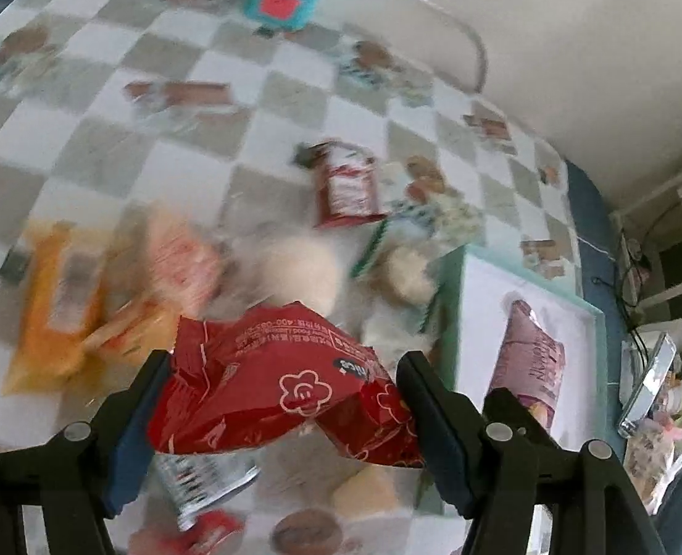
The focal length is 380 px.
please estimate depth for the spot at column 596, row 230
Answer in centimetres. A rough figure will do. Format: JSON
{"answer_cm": 56}
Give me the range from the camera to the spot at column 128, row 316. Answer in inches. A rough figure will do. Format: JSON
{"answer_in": 7}
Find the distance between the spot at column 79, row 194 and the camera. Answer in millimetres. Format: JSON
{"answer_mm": 214}
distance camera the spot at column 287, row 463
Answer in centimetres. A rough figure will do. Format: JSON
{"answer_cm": 23}
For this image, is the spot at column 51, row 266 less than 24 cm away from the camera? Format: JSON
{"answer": true}
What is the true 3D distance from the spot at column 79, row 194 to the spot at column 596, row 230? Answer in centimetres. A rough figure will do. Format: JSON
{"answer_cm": 73}
